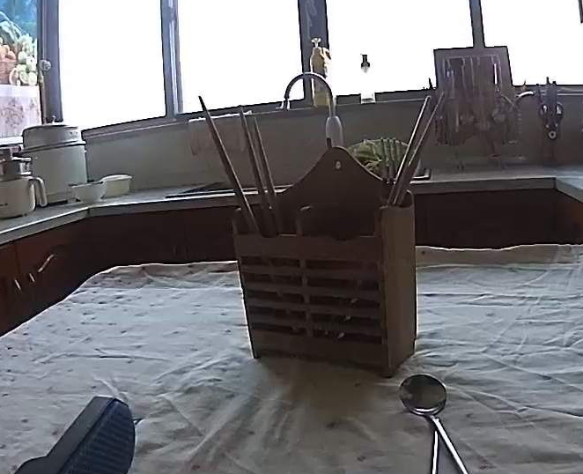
Say which is more distant from the camera: the wooden holder at pixel (329,296) or the spoon at pixel (457,463).
Answer:
wooden holder
Between the point at (181,372) and the point at (564,52), what's closest to the camera?
Answer:
point at (181,372)
When you look at this picture and think about how far things are from the camera, which would you say is nearer, the point at (512,13) or the point at (68,314)?
Answer:
point at (68,314)
So how far is the point at (68,314) from the wooden holder at pixel (329,296) in cm? Leave out the unit.
Answer:
42.2
How far back from the lens is the point at (20,123) in cm? Leave out the unit.
Answer:
227.1
What's the z-distance of the point at (132,326) from the camera in cm? Leave out the unit.
Answer:
62.4
If I'm looking through this camera, how far away is the point at (190,187) in cm? Leave out the unit.
Answer:
208.8
